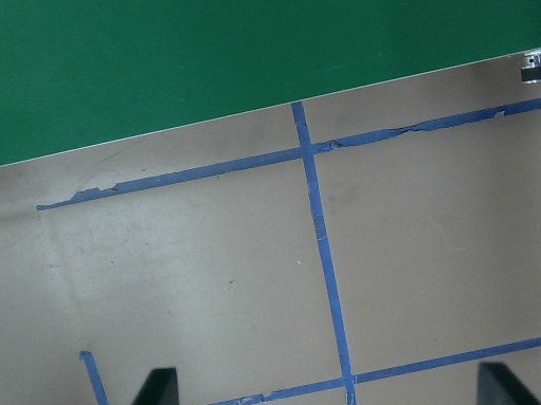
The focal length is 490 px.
How far is the spot at x=414, y=235 from where the picture was taken? In m, please.

0.462 meters

Can you tell me which is farther away, the spot at x=524, y=399 or the spot at x=452, y=236?

The spot at x=452, y=236

Looking at this photo, what's the depth of the spot at x=227, y=383? In m, please.

0.497 meters

Estimate the true distance between the spot at x=227, y=383 and the spot at x=524, y=399. In m, please.

0.414 meters

Looking at this photo, what's the depth of the spot at x=318, y=350? In m, please.

0.490 meters

Given 1 meter, is the spot at x=35, y=290 nearer the camera than that? Answer yes or no.

Yes

What's the distance to the spot at x=177, y=290 from the camera position? In m, please.

0.472 meters

Can you measure the spot at x=177, y=290 to the spot at x=35, y=290? In m, please.

0.132 meters

